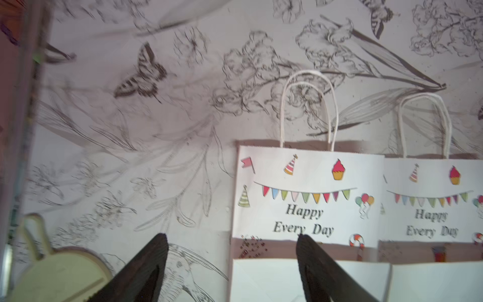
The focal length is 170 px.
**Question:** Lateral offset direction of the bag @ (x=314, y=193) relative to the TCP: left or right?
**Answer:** Easy: right.

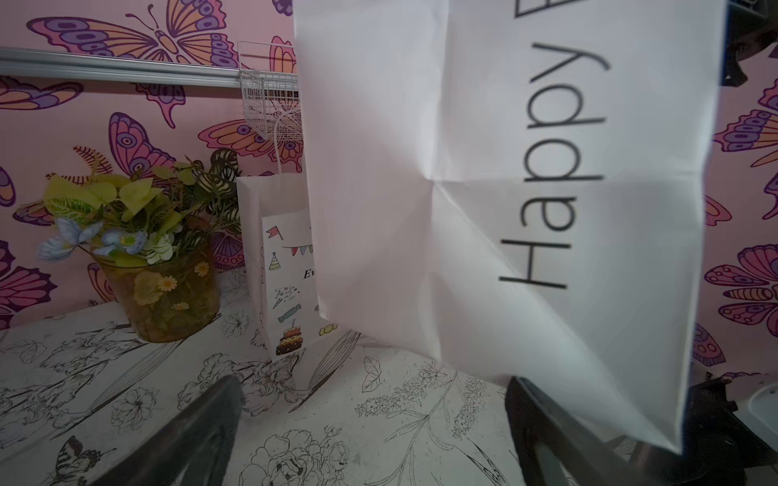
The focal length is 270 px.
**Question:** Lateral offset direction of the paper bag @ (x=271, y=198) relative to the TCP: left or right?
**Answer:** Easy: left.

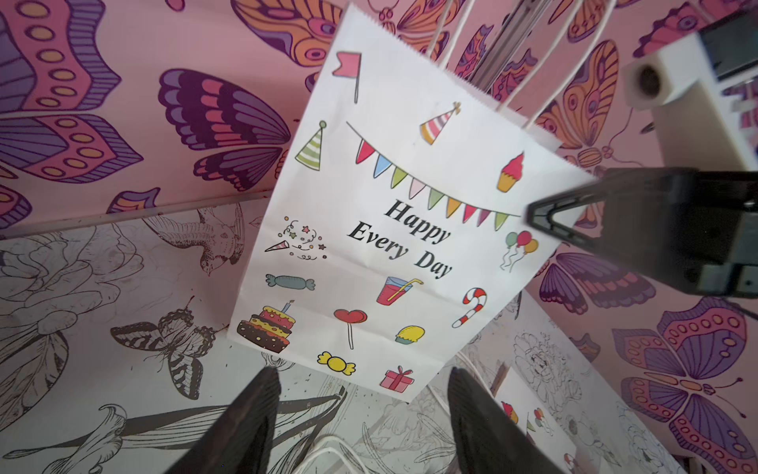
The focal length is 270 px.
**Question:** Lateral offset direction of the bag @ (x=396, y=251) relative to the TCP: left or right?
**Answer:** Easy: right.

